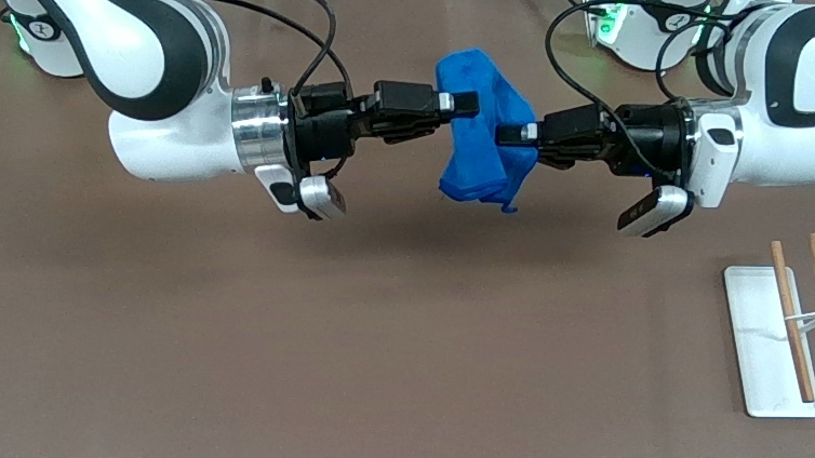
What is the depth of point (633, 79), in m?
1.283
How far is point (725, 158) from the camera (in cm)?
65.6
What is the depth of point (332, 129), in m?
0.676
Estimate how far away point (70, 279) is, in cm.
117.1
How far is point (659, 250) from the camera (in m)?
1.160
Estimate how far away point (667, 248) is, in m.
1.161
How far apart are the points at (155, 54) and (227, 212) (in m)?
0.639
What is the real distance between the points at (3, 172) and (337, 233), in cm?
60.6
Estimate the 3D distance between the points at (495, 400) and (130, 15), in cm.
75.9
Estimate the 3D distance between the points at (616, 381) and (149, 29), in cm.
84.6
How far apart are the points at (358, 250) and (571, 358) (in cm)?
38.2
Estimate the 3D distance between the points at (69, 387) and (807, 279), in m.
1.186
